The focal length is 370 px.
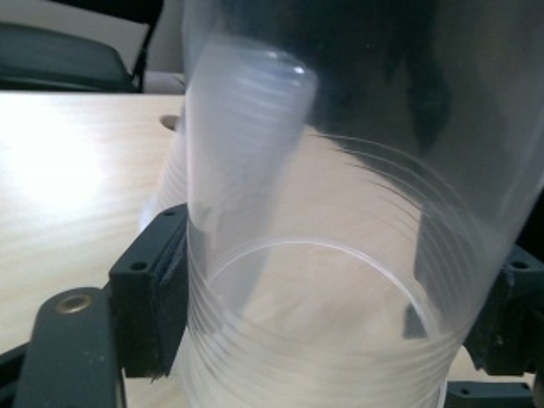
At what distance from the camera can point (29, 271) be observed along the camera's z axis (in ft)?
0.80

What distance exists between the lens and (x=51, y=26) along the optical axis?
1.26 m

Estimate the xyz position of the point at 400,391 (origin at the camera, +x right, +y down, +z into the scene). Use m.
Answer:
(0.026, 0.037, 0.073)

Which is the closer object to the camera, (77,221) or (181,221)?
(181,221)

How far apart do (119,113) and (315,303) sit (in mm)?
452

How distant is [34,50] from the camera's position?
3.402 ft

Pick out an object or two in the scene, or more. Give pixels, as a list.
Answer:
- clear cup [323, 211]

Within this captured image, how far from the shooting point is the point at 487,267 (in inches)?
2.69

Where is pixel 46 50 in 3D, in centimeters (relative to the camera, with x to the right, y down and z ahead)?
(-64.9, -44.3, 106.1)

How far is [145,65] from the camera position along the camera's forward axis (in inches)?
44.72

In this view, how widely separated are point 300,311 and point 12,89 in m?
1.13

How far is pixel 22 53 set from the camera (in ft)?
3.26

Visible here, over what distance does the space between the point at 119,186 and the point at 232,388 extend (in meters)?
0.31

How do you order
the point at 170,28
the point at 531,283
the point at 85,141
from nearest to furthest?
1. the point at 531,283
2. the point at 85,141
3. the point at 170,28

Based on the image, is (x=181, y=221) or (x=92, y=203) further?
(x=92, y=203)

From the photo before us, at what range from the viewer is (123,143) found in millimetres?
405

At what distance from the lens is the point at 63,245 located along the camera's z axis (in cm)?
27.1

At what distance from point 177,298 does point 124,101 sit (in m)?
0.47
